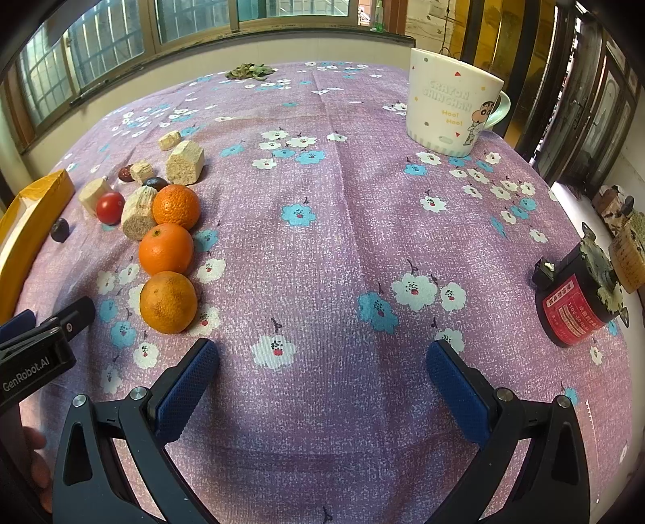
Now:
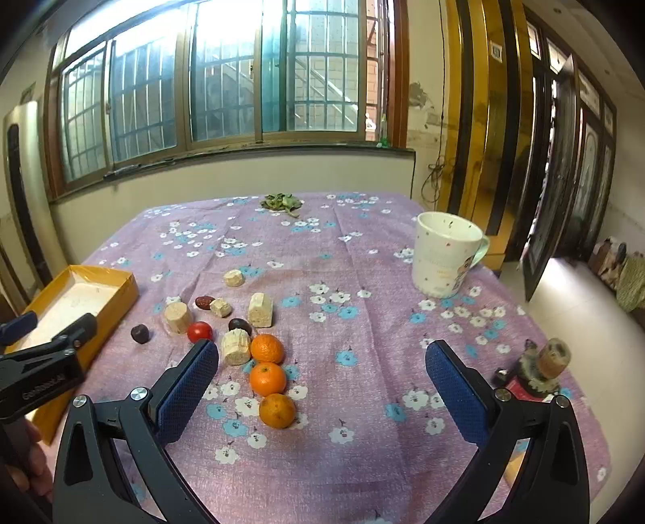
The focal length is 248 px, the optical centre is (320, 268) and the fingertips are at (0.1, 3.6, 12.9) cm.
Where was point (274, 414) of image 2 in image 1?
[152, 307]
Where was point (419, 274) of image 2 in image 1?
[416, 119]
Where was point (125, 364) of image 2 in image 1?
[45, 271]
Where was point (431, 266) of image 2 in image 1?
[433, 104]
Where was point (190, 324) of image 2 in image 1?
[101, 198]
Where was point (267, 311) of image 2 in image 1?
[189, 160]
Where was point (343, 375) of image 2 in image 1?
[289, 240]
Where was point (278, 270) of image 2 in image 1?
[225, 122]
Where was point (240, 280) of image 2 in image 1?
[176, 140]
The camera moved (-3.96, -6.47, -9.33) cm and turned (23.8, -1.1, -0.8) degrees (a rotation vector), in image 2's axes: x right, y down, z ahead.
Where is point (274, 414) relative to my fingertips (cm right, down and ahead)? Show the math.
In image 1: (152, 307)
Lens distortion: too large to triangulate
Estimated depth: about 17.5 cm
Right of the camera: about -3.8 cm
Down from the camera: about 11.9 cm
Offset = (right, down, depth) - fingertips = (-3.8, 11.9, 17.5) - (0.1, 3.6, 12.9) = (-3.9, 8.3, 4.6) cm
Would the fingertips close on that exact spot? no
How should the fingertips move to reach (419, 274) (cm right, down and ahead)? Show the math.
In image 1: (416, 119)
Lens distortion: too large to triangulate
Estimated depth: about 33.8 cm
Right of the camera: about 14.3 cm
Down from the camera: about 0.8 cm
Offset = (right, down, depth) - fingertips = (14.3, 0.8, 33.8) - (0.1, 3.6, 12.9) = (14.2, -2.8, 20.9) cm
Would the fingertips close on that exact spot? no
